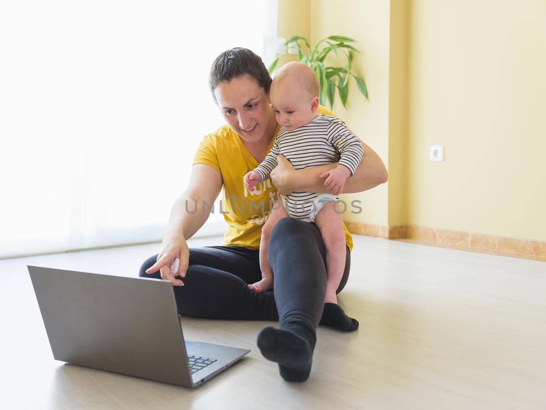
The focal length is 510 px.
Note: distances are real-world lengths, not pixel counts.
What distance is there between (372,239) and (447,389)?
91.7 inches

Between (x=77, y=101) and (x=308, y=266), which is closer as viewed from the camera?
(x=308, y=266)

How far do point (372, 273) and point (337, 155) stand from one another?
877mm

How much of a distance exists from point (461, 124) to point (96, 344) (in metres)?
2.56

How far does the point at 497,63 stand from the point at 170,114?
78.8 inches

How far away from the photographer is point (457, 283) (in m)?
2.12

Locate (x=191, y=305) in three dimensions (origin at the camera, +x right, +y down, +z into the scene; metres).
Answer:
(-0.26, 0.32, 1.59)

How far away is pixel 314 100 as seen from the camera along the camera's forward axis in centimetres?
156

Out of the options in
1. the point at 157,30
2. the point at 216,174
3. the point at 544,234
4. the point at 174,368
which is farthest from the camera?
the point at 157,30

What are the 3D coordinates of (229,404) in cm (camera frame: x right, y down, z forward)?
(-9, 41, 104)

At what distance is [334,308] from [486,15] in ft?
7.33

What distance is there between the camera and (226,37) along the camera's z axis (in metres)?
3.52

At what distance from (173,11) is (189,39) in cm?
20

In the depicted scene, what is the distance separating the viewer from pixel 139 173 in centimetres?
324

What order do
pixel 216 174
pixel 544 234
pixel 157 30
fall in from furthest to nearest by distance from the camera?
pixel 157 30 > pixel 544 234 > pixel 216 174

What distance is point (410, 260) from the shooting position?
265 cm

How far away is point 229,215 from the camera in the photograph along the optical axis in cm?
185

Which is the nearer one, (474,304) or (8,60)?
(474,304)

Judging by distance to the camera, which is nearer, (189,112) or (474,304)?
(474,304)

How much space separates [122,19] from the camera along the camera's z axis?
308 centimetres

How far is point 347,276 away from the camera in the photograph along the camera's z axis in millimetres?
1738

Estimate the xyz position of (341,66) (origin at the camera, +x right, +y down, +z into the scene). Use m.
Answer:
(0.49, -1.00, 3.66)

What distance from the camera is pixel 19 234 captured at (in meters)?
2.83
